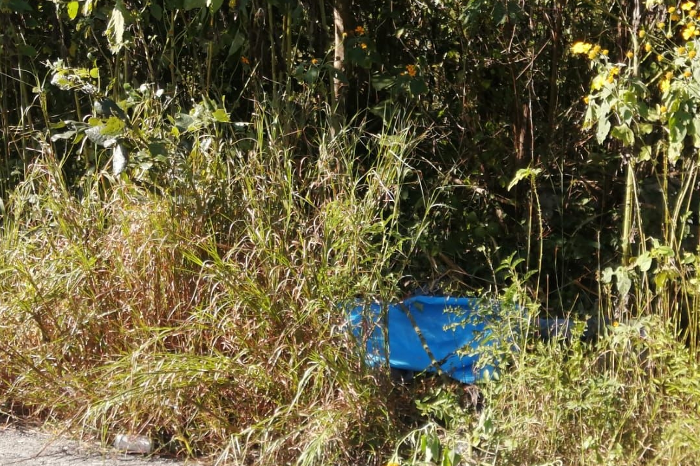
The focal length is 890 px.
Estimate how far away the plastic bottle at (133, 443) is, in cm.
384.2
